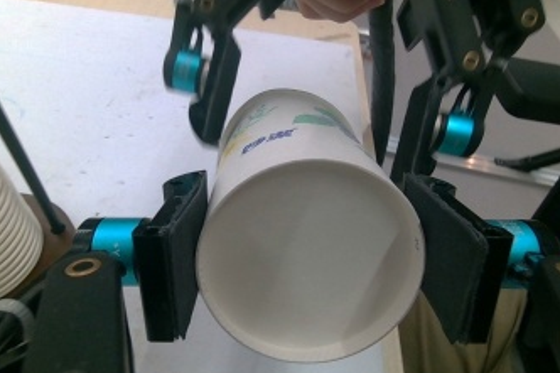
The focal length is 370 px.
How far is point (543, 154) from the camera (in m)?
1.07
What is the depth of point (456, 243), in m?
0.08
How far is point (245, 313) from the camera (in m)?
0.09
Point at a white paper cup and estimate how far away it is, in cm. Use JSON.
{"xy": [309, 248], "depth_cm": 8.3}
